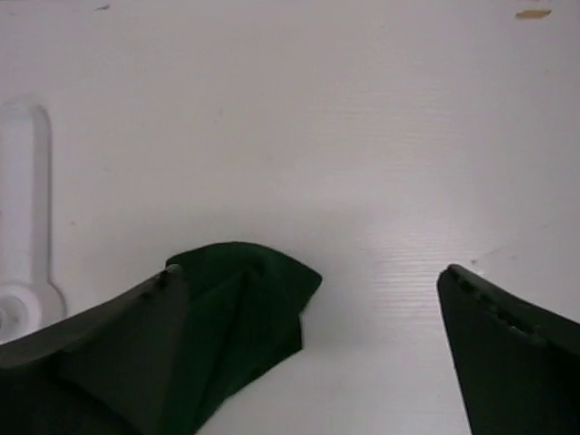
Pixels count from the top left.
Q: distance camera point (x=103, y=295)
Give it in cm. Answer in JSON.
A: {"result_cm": 39}
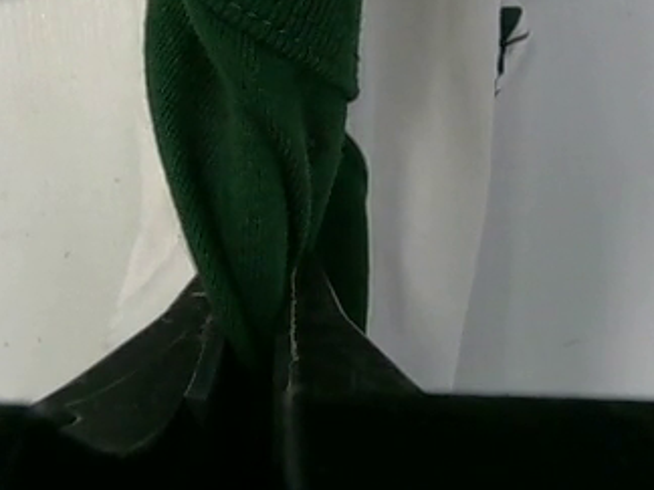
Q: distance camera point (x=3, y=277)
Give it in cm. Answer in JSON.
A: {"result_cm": 36}
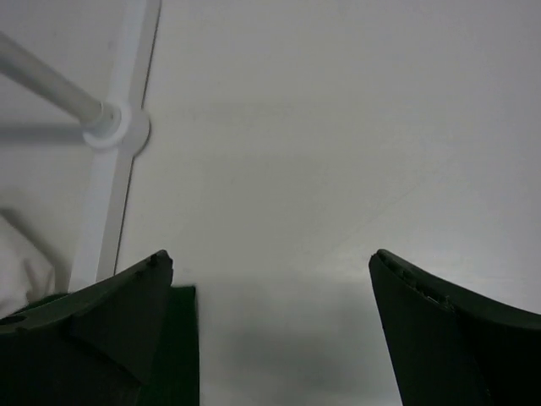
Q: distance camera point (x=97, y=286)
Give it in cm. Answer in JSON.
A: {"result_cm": 10}
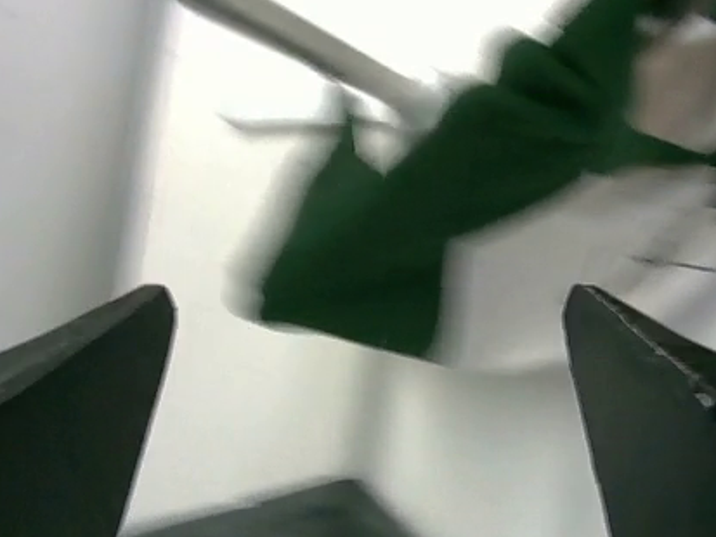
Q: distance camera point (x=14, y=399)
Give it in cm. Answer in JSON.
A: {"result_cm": 9}
